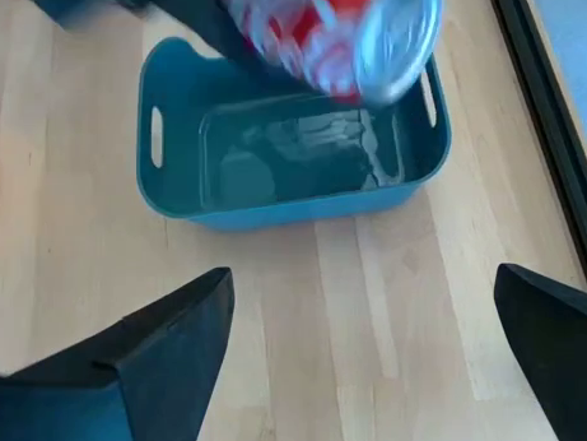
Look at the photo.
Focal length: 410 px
Estimate the camera's range to the tray @ (293,158). In centimeters, please. Roughly is fine.
36 centimetres

Checking: how far is point (380,91) from point (120,293), in centimeters? Roughly is fine.
28 centimetres

Is point (429,33) less than 9.8 centimetres away from where the picture was taken?
no

i need the depth for point (380,91)
In centimeters, please. Roughly is fine.
16 centimetres

